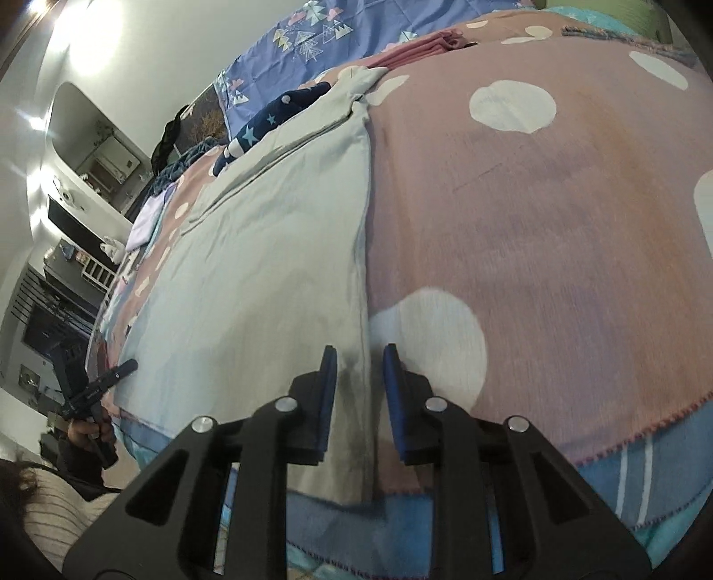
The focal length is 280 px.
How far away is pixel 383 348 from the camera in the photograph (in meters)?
0.120

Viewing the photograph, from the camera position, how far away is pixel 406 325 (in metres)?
0.121

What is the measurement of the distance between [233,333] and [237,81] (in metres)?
1.399

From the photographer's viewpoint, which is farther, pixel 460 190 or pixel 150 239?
pixel 150 239

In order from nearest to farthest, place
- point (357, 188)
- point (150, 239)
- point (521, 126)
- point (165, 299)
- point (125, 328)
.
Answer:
point (521, 126) < point (357, 188) < point (165, 299) < point (125, 328) < point (150, 239)

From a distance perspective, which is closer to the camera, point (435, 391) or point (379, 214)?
point (435, 391)

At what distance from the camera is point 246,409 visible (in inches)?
5.63

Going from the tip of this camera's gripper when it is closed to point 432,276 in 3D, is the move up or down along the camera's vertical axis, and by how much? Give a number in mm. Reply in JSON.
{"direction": "up", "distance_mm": 40}

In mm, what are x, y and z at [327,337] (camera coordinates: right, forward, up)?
(-15, 138, -27)

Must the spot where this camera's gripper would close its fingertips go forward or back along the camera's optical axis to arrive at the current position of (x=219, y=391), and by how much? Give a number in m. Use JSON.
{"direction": "forward", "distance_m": 0.033}

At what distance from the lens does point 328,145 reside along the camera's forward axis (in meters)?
0.257

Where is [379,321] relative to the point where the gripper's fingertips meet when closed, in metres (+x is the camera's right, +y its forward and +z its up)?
(0.010, 0.001, 0.019)

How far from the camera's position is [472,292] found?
0.111 metres

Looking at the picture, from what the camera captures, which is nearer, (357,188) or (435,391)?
(435,391)

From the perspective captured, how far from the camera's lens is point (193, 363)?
196mm

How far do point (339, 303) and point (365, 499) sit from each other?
0.098 metres

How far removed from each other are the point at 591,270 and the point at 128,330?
79.3cm

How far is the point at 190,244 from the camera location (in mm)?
383

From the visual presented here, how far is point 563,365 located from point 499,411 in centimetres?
2.9

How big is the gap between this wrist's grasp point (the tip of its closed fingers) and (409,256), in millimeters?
58

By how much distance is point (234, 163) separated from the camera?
1.718 feet

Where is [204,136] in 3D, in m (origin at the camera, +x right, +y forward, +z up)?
(-0.838, 1.183, 0.816)

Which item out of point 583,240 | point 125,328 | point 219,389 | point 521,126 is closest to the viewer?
point 583,240

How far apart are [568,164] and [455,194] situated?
0.230ft

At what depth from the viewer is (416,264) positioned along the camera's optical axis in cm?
13.4

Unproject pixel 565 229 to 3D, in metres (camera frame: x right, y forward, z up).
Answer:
(0.093, 0.094, 0.024)

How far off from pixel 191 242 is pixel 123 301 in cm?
53.5
